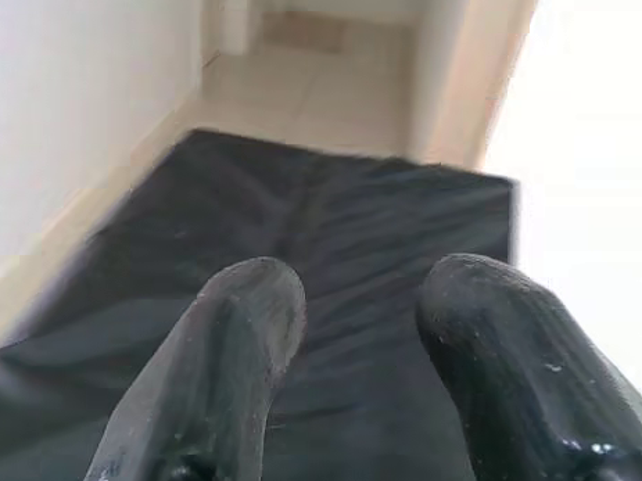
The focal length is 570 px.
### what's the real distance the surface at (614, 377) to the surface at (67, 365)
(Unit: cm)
23.9 cm

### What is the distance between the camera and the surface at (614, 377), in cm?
6.1 cm

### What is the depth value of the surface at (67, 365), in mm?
247 mm

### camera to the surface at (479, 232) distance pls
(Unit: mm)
338 mm

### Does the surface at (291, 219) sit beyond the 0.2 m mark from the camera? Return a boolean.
true

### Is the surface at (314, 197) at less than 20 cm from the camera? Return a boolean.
false

